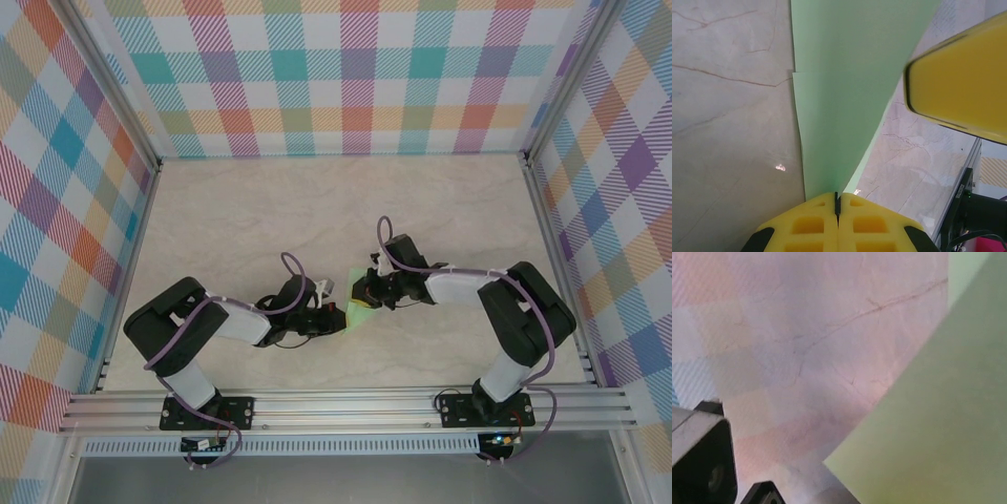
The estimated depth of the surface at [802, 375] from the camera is 19.1cm.
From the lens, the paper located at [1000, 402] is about 8.2cm away.
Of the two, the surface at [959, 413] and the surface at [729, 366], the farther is the surface at [729, 366].
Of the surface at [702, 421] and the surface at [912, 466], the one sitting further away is the surface at [702, 421].
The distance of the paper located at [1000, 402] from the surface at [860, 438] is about 3.5cm.
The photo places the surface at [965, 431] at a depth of 8.4cm.
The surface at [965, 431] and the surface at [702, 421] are 8.4cm apart.
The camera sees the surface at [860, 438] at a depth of 8.8cm.
